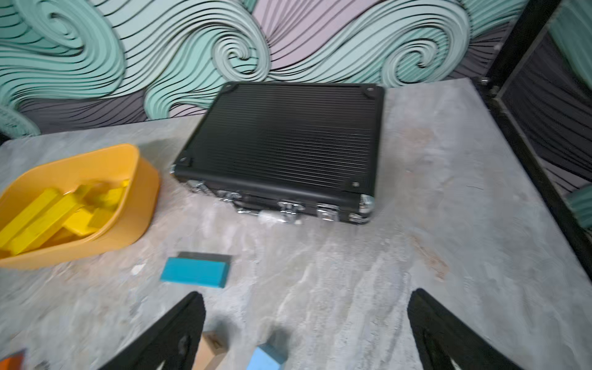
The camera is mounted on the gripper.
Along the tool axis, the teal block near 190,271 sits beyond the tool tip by 0.13 m.
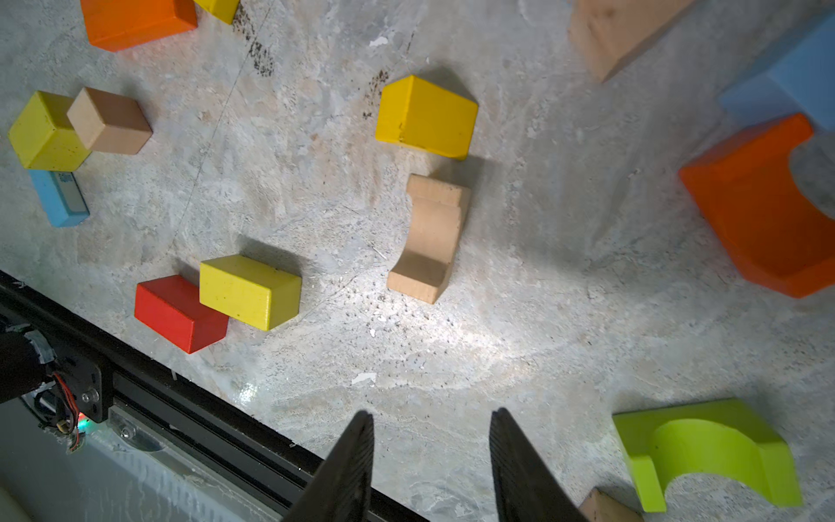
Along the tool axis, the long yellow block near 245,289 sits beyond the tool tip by 0.10 m.
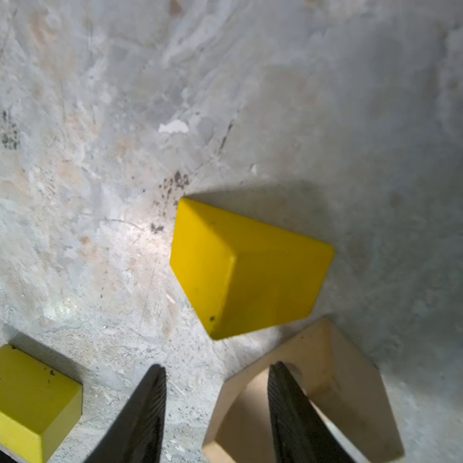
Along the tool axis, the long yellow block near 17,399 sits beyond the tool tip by 0.02 m.
